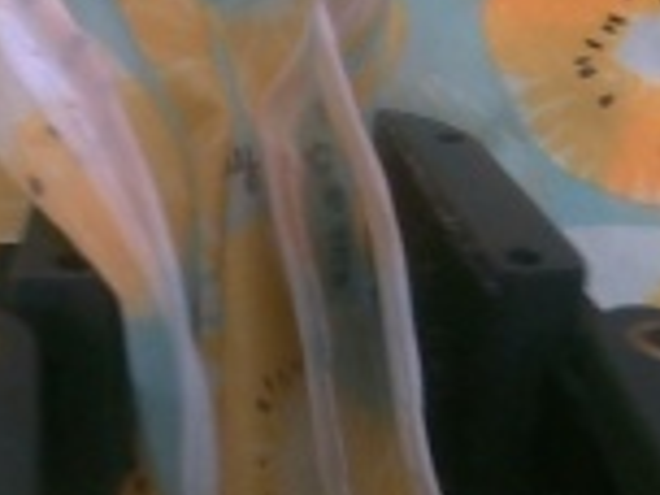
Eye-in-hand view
Compute the depth of the spot at pixel (614, 75) in camera coordinates. Measure in cm. Leave out the unit.
Answer:
12.5
Depth order question: does the spot at pixel (340, 462) come after the spot at pixel (631, 123) going away from the camera? Write 1 for yes and 0 for no.
Answer:
0
Depth comparison between the spot at pixel (453, 319) and the spot at pixel (497, 71): which is farther?
Answer:
spot at pixel (497, 71)
Let me know the depth of the spot at pixel (405, 366). Measure in cm. Leave out the unit.
Answer:
8.0
I want to know how far the spot at pixel (267, 340) is from the camera. Measure in cm. Leave out the unit.
Answer:
8.5
Next, the distance between the spot at pixel (497, 71) and the spot at pixel (340, 462). Measure in cm. Leave out the unit.
Answer:
6.1
